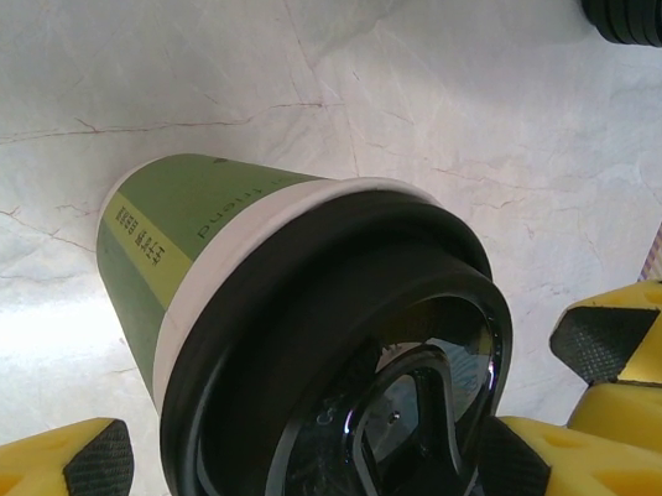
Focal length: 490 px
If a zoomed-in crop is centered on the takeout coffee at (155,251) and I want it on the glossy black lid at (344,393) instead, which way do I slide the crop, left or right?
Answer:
right
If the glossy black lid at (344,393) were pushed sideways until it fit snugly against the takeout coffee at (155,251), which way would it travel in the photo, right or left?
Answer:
left
